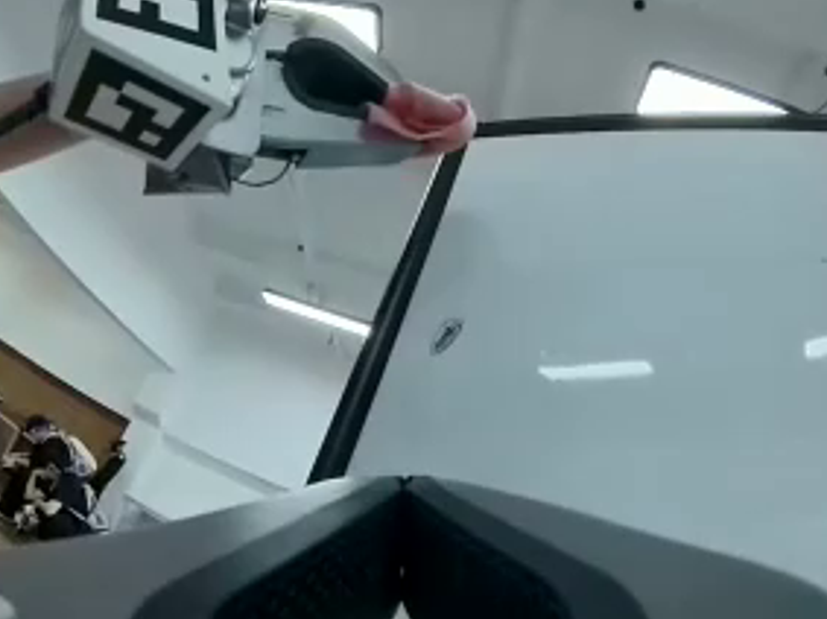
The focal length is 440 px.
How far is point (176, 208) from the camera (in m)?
4.146
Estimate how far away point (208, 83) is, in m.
0.156
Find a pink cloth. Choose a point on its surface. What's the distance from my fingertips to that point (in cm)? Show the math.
Where the fingertips would meet: pixel (377, 472), depth ≈ 10.7 cm
Pink cloth: pixel (431, 121), depth ≈ 25.9 cm
Forward = object depth - fingertip depth = 25.9 - 10.7 = 15.2 cm
Right of the fingertips ≈ 2.3 cm
Down from the fingertips ≈ -14.0 cm
Total distance = √(forward² + right² + down²) = √(15.2² + 2.3² + (-14.0)²) = 20.8 cm
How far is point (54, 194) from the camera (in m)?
2.887
